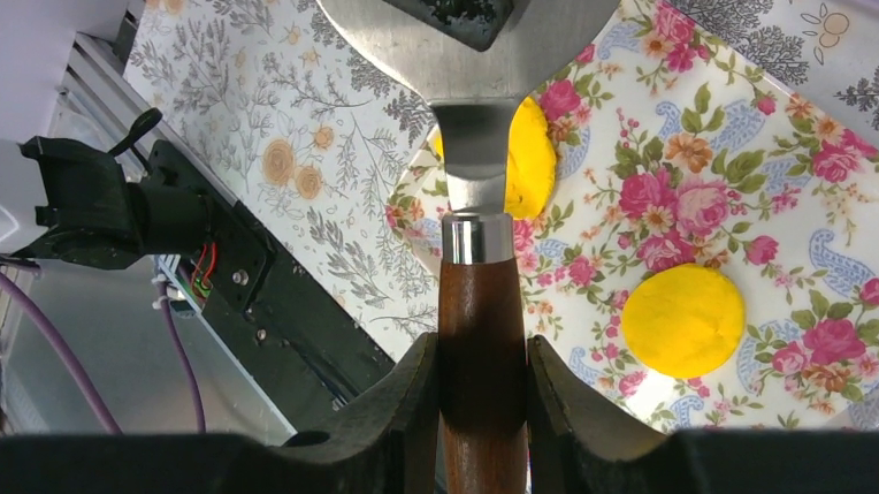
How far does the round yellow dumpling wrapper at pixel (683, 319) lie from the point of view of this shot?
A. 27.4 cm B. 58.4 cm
A

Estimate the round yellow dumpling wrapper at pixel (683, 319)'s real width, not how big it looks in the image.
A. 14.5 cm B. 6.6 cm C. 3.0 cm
B

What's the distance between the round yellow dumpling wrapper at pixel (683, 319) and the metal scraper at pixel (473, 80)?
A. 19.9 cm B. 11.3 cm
A

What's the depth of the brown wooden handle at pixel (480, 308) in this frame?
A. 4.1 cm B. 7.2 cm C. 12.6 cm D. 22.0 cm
C

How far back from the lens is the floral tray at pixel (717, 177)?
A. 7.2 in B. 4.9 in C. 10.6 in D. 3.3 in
C

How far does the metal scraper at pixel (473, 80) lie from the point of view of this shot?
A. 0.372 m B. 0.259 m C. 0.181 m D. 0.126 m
D

